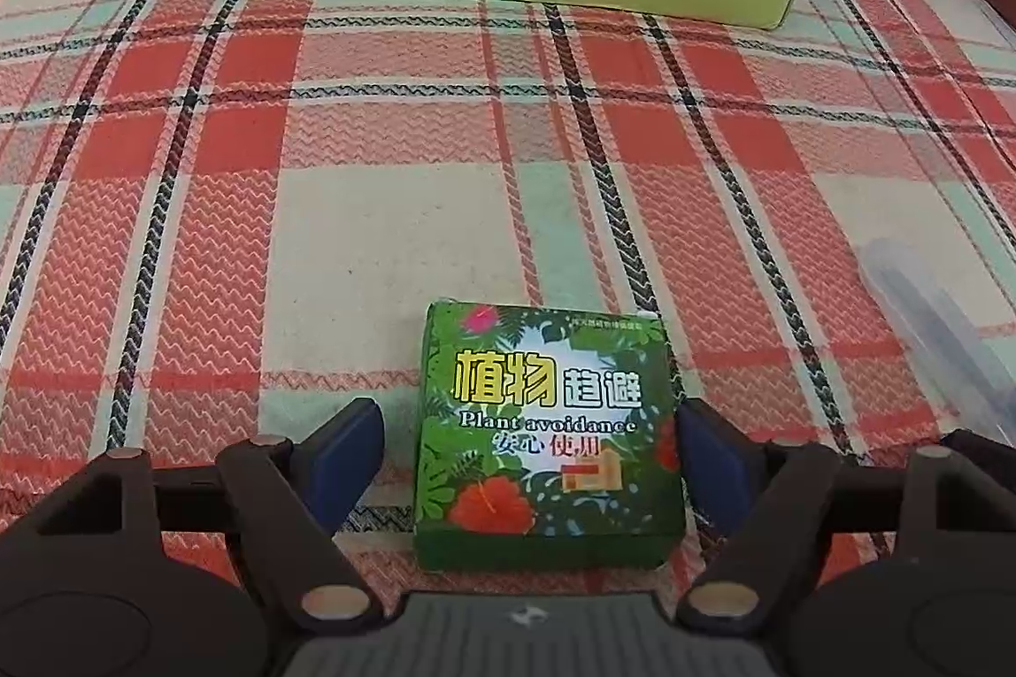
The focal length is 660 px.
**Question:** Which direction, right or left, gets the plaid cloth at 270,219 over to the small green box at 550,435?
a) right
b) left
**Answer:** a

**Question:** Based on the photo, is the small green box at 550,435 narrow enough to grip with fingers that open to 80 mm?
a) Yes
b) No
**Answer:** a

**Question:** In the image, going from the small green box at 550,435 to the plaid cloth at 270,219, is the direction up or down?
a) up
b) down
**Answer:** a

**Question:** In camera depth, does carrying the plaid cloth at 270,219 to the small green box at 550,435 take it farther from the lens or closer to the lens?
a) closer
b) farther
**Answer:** a

